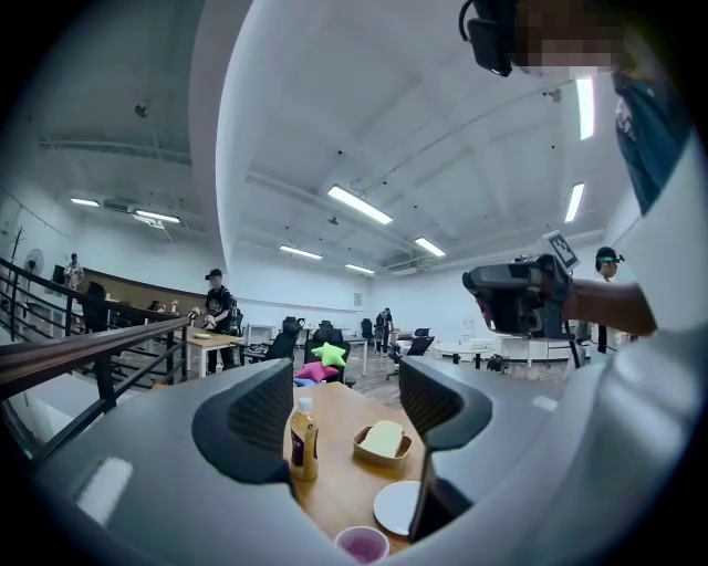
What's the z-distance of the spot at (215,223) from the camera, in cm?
About 171 cm.
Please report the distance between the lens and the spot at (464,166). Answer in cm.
About 232 cm.
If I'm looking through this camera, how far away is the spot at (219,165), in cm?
About 101 cm.
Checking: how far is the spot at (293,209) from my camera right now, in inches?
About 145 in.
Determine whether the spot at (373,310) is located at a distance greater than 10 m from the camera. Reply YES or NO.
NO.
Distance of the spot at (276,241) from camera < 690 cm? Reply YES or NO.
YES.
